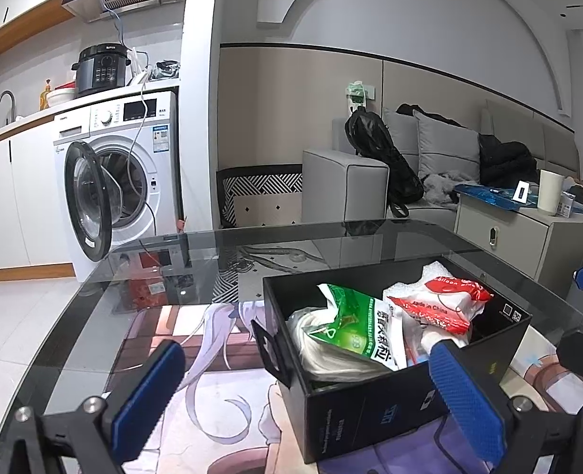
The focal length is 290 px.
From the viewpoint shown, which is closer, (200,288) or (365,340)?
(365,340)

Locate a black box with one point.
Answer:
(386, 408)

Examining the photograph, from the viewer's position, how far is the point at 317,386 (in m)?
0.167

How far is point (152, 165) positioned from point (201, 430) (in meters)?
1.151

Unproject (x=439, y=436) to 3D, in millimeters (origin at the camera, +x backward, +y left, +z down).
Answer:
(-148, -101, 137)

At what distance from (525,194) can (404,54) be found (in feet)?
4.784

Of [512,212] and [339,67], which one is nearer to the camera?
[512,212]

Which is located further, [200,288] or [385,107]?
[385,107]

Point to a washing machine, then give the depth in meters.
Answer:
[119,177], 1.077 meters

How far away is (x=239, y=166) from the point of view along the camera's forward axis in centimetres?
171.4

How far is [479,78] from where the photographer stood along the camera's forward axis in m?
1.754

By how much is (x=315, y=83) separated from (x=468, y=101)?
1231mm

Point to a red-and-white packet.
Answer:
[441, 301]

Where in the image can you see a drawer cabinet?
(528,235)

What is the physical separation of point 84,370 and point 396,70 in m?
2.126

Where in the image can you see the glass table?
(357,240)

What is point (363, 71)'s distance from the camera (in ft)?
5.385

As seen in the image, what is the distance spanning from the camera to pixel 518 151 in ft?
4.226

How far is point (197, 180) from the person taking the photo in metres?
1.200

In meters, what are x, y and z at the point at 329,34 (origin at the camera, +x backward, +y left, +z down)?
(-1.542, -0.223, -1.306)

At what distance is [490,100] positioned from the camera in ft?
5.868

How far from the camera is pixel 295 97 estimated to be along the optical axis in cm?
164.7

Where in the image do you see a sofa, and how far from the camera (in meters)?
[447, 162], 1.404 meters
